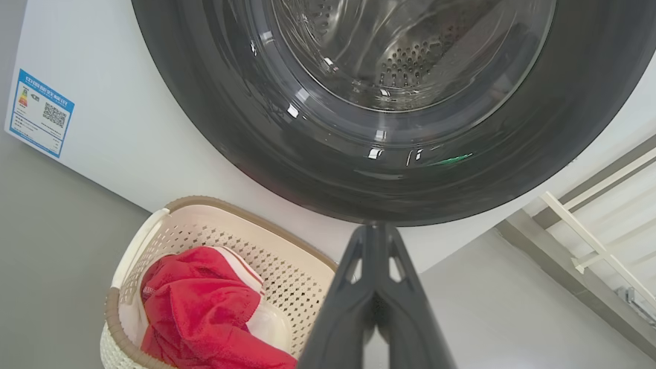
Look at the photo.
(1) Of the surface at column 472, row 158 and the surface at column 147, row 135, which lies nearer to the camera?
Solution: surface at column 472, row 158
(2) What is the depth value of the surface at column 207, row 282, in centimeters? Just the number.
Solution: 46.7
(3) Tell me the distance from the camera to the surface at column 542, row 155. Use centimeters. Just the number.
Solution: 36.9
(4) Is the surface at column 544, row 25 located more distant from the camera compared to the surface at column 82, row 132? Return a boolean.
Solution: False
(5) Estimate the camera's range to the surface at column 76, row 209. Use centimeters. Just the number.
Solution: 52.9
(6) Give an estimate of the distance between the surface at column 76, row 209 and the surface at column 542, row 155. Use centimeters. Just the number.
Solution: 59.7
